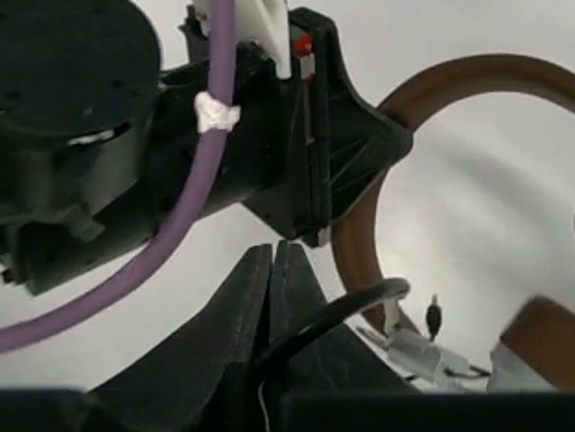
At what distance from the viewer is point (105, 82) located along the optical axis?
0.196 meters

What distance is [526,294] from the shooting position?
43.8 cm

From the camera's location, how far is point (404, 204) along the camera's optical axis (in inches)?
18.91

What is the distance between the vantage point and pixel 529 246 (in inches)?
17.46

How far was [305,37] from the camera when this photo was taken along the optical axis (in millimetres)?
271

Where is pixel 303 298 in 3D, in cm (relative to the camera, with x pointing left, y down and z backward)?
(-0.2, 1.2, -11.1)

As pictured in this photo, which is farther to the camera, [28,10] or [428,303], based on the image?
[428,303]

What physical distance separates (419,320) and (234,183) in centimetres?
21.7

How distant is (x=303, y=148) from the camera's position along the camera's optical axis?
28.8cm

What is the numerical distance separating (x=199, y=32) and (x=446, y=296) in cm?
23.9

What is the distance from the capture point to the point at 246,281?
0.120 metres

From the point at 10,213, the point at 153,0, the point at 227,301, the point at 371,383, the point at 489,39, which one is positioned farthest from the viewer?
the point at 153,0

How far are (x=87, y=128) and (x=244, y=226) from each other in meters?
0.335

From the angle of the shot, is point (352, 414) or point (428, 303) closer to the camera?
point (352, 414)

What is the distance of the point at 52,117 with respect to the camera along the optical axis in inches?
7.35

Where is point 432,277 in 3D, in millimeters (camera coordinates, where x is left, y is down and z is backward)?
(-91, 39, -463)

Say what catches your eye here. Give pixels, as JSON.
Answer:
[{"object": "thin dark cord", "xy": [345, 307]}]

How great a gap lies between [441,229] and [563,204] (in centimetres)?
7.6
